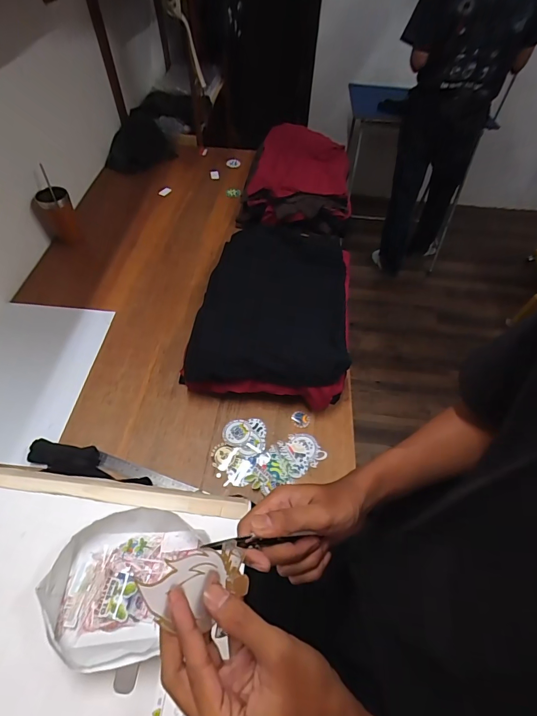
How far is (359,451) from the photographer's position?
1586mm

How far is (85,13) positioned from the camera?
1.143 meters

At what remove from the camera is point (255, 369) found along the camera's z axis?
780 mm

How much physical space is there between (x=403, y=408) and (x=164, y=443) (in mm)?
1313

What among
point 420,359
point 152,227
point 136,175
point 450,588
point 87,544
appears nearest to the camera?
point 450,588

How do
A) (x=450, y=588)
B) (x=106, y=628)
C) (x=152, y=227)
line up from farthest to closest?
(x=152, y=227) → (x=106, y=628) → (x=450, y=588)

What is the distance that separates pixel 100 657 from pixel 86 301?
89.4 cm

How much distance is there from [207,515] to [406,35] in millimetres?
1934

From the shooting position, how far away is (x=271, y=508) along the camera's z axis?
0.329m

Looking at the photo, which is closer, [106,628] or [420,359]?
[106,628]

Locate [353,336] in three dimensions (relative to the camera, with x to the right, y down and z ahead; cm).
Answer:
(45.5, -11.4, 193.7)

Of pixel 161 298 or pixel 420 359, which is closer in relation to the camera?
pixel 161 298

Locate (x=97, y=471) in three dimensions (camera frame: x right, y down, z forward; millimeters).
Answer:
(-329, 219, 698)

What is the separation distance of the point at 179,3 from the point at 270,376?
120.6 centimetres

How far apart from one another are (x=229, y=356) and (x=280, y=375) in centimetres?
12.0

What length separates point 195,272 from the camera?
3.516ft

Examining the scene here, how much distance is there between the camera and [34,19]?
1.001 meters

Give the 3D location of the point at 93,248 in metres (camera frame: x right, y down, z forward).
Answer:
(-0.517, -0.323, 1.071)

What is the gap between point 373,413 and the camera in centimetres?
171.0

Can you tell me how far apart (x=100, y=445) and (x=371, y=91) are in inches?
91.56

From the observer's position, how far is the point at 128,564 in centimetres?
47.2

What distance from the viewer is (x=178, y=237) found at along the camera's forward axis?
1.164 m

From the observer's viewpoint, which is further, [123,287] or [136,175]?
[136,175]
